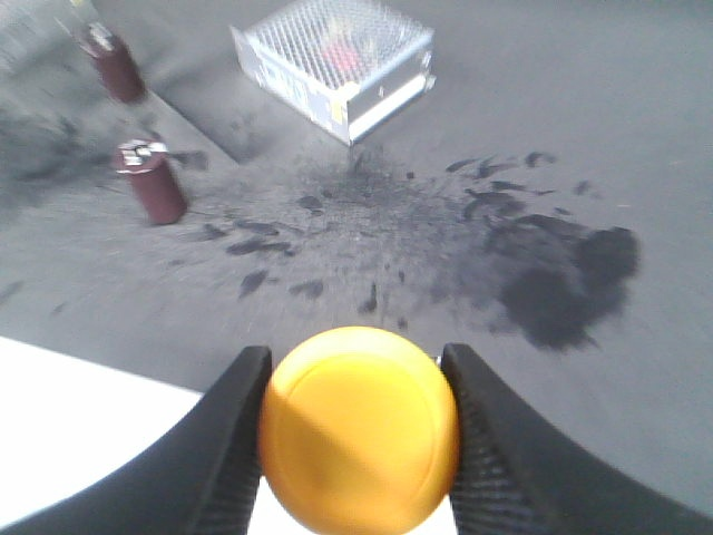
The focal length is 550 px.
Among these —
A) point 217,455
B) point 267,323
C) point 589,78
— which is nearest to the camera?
point 217,455

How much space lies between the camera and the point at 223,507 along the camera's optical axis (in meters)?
0.076

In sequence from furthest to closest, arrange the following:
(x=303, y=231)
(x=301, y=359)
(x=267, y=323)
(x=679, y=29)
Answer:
(x=679, y=29) → (x=303, y=231) → (x=267, y=323) → (x=301, y=359)

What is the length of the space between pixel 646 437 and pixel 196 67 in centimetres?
42.7

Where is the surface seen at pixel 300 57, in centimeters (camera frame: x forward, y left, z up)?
(41.5, 4.3, 14.4)

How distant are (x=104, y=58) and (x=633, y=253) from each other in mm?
392

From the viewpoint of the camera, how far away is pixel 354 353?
99 millimetres

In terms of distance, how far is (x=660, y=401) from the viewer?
0.288m

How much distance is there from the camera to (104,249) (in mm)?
363

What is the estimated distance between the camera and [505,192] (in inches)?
14.92

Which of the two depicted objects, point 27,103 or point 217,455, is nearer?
point 217,455

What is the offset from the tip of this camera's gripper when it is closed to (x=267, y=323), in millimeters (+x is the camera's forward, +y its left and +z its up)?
(204, 53, -14)

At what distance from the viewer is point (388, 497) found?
9.3 centimetres

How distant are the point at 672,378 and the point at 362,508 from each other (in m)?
0.264

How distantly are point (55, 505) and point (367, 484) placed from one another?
0.156 feet

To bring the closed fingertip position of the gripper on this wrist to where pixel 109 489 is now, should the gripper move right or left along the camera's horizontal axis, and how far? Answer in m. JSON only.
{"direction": "left", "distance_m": 0.031}

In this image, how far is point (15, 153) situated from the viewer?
1.383 ft

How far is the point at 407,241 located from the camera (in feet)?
1.170

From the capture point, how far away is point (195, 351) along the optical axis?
316mm

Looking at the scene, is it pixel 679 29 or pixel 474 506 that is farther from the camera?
pixel 679 29

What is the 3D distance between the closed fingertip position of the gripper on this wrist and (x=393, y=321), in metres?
0.203

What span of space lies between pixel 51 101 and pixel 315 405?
1.508 feet

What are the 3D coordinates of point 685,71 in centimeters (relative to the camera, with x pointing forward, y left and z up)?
(44.8, -26.5, 14.4)

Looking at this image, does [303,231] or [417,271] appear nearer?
[417,271]

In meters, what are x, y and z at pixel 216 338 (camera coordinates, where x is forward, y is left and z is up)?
(0.320, 0.081, -0.051)

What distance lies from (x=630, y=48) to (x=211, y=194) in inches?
14.46

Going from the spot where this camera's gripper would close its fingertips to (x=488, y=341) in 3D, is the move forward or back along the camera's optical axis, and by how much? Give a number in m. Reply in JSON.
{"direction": "forward", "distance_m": 0.192}
